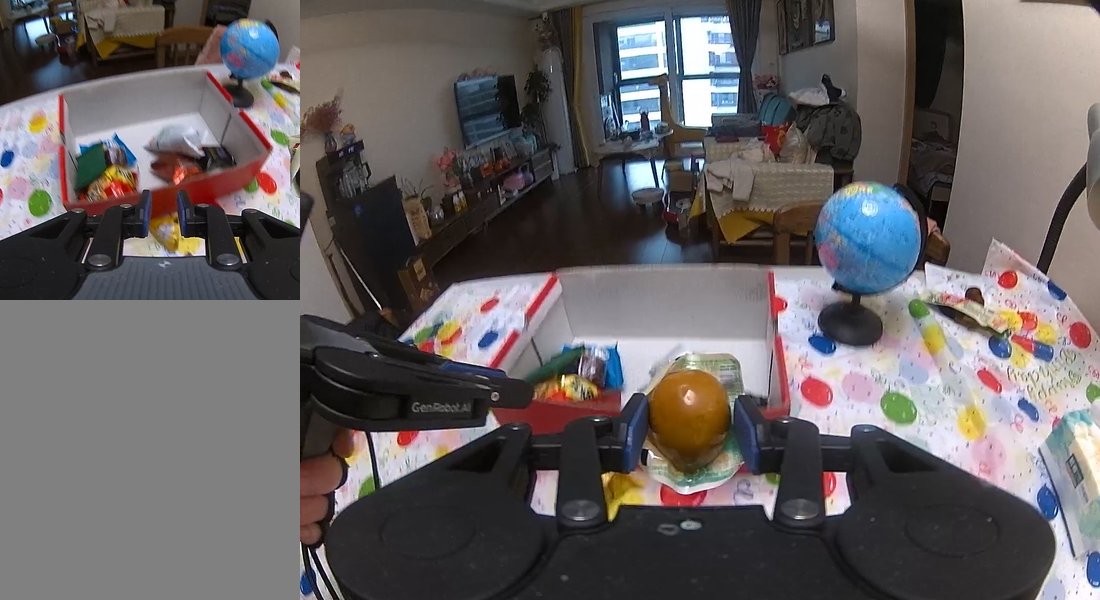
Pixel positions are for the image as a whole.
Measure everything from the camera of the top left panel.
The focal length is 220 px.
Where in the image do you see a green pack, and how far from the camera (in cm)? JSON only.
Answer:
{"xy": [90, 166], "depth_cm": 30.2}

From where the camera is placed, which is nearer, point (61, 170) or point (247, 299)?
point (247, 299)

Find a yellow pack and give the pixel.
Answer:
(174, 235)

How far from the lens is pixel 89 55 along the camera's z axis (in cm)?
218.1

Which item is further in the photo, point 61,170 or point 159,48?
point 159,48

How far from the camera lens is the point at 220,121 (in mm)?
391

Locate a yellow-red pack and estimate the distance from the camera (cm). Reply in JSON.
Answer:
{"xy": [115, 182], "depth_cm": 28.5}

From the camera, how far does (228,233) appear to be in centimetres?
7.3

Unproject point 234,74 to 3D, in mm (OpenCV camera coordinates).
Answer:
(189, -171, 448)

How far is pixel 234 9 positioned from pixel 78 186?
3614mm

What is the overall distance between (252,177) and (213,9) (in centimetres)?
334.0

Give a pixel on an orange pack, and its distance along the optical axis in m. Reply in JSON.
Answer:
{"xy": [177, 172], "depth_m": 0.309}

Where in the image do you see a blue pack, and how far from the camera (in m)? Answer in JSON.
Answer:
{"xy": [119, 149], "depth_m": 0.334}

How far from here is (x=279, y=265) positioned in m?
0.051

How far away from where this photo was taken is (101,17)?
1540 millimetres

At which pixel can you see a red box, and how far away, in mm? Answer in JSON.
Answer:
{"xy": [251, 164], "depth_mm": 261}

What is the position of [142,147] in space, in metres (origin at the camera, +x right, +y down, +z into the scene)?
(-0.014, -0.004, 0.407)

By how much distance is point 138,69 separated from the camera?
1969 millimetres

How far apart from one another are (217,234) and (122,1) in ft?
7.377

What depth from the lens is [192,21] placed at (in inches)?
75.99

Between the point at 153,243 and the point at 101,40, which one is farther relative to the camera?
the point at 101,40

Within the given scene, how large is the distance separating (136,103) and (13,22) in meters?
3.262

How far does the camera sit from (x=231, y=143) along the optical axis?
37.0cm
